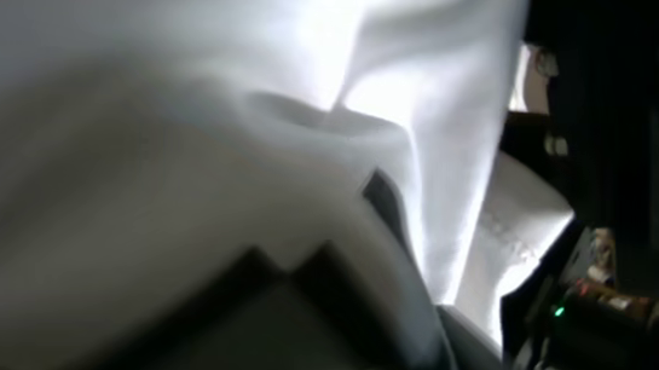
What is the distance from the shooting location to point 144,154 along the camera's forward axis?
0.333 feet

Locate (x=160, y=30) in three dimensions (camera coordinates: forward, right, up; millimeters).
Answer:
(99, -42, 38)

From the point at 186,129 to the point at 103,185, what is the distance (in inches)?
0.96

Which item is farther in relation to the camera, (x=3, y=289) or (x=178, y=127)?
(x=178, y=127)

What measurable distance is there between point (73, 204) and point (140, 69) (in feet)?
0.118

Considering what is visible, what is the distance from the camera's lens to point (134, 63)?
0.097 meters

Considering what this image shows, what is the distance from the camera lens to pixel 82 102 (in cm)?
9.3

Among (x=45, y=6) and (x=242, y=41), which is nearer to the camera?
(x=45, y=6)

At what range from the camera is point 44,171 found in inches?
3.57

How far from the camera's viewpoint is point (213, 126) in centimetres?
11.2

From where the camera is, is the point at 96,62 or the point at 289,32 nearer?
the point at 96,62

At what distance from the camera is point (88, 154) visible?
0.095 m

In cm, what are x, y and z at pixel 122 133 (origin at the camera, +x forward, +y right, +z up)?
(9.9, -5.1, 1.3)

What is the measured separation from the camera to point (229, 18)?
109 millimetres

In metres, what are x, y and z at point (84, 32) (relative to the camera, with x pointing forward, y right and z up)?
(0.089, -0.054, 0.034)

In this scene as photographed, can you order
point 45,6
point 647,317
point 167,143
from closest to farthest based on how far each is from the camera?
point 45,6
point 167,143
point 647,317

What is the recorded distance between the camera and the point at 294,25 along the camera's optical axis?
0.400ft

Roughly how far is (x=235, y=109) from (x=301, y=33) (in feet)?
0.108

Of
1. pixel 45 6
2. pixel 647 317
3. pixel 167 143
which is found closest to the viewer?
pixel 45 6

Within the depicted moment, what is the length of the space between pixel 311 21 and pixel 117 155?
0.070 meters

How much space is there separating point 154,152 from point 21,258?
0.118 feet

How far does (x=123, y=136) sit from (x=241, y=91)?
0.112 feet

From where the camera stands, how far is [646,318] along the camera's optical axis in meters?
0.256
